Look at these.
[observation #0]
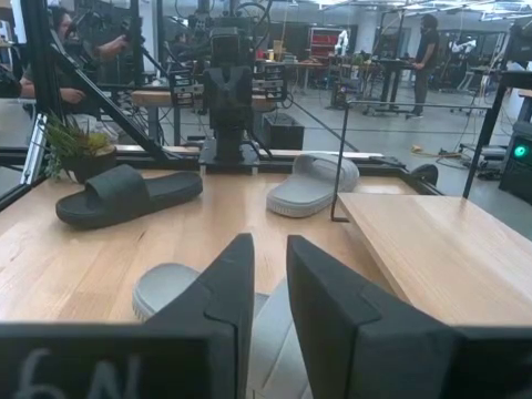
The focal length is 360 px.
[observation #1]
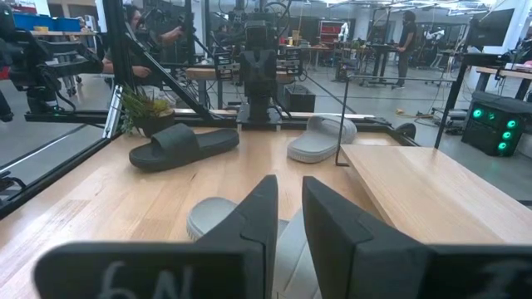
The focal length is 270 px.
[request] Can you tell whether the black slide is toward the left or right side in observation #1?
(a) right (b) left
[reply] (b)
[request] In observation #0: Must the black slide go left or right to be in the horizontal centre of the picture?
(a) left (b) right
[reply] (b)
